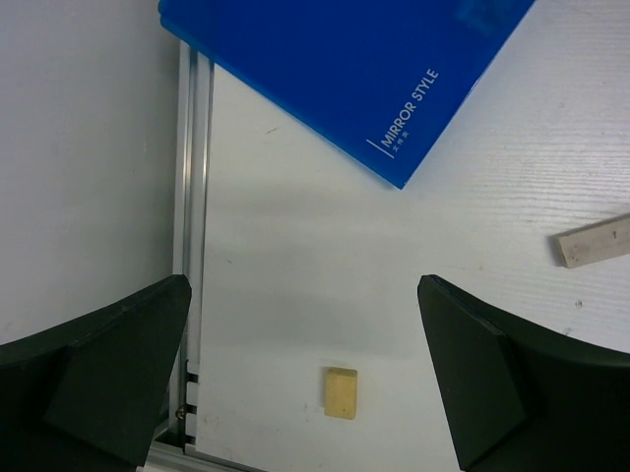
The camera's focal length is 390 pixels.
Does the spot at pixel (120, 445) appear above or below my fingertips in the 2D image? below
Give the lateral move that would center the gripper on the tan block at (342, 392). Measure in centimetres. right by 2.3
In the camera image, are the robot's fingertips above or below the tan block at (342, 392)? above
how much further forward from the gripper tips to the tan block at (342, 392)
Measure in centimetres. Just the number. 0.7
